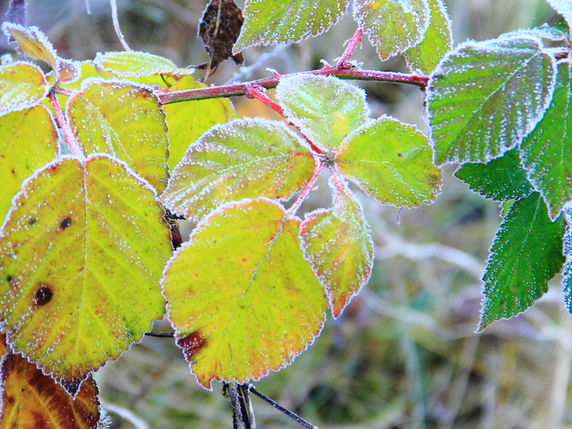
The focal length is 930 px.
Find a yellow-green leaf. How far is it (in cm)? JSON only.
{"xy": [80, 265], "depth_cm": 18.4}
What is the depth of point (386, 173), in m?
0.189
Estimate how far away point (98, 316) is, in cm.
18.5
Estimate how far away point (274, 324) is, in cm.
18.9
